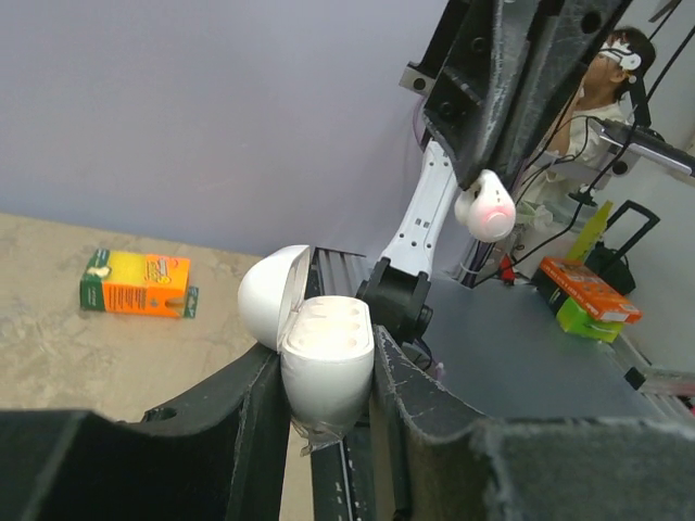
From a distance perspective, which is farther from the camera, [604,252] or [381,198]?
[604,252]

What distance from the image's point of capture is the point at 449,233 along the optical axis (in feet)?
2.650

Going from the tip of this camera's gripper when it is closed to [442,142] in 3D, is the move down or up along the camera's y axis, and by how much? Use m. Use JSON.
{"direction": "up", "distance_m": 0.079}

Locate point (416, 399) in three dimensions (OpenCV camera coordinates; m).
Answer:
(0.012, 0.027, 0.083)

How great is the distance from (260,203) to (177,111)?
0.622 ft

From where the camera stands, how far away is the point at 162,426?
0.064 metres

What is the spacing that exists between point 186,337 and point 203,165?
11.76 inches

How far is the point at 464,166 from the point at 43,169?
2.393 feet

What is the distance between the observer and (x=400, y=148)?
716mm

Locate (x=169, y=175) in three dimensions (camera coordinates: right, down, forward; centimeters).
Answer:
(-29.9, -14.4, 68.3)

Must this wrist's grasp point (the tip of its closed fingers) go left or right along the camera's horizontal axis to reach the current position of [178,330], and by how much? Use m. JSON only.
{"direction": "left", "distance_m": 0.212}

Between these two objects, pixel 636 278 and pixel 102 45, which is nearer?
pixel 102 45

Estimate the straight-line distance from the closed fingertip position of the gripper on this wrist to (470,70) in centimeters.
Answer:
13.5

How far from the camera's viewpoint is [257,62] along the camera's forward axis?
617 millimetres

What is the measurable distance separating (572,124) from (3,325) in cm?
89.0

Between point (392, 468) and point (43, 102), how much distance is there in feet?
2.478

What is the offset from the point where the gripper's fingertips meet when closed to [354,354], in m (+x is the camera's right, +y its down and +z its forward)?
(0.008, -0.002, -0.045)

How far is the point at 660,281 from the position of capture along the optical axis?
207.5 centimetres

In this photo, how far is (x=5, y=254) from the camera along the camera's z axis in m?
0.555

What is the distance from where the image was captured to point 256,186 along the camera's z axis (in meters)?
0.714

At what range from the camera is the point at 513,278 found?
0.897 meters

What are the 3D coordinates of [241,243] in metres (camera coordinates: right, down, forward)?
(-0.203, -0.037, 0.763)

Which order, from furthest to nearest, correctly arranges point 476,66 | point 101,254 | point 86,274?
point 101,254 → point 86,274 → point 476,66

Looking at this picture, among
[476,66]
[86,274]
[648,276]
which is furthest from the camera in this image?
[648,276]

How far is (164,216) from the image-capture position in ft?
2.347

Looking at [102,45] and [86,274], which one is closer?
[86,274]

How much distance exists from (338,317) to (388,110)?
0.620 m
